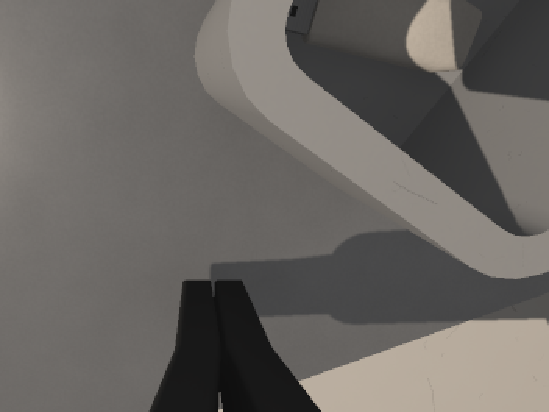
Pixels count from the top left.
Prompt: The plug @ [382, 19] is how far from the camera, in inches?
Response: approx. 4.1 inches

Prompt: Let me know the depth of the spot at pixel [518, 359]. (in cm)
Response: approx. 16.3 centimeters

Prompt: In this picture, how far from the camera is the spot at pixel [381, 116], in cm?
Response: approx. 11.9 centimeters

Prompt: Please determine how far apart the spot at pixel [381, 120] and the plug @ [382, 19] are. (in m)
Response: approx. 0.026 meters

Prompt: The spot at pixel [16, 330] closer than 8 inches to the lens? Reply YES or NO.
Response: YES

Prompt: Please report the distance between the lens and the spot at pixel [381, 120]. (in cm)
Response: approx. 11.9 centimeters

